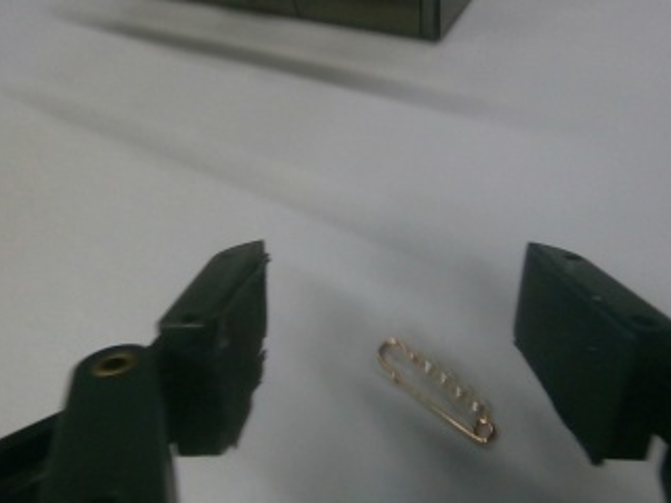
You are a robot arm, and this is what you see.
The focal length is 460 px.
Input: What is the true length of the small gold safety pin, not its size in pixels? Tell me briefly.
Output: close to 0.039 metres
Input: Give me the width of the small gold safety pin, please. Tell me briefly.
Output: Approximately 0.012 metres.
Input: From this vantage point, how far off is the small gold safety pin? Tell me briefly.
Output: 0.128 metres.
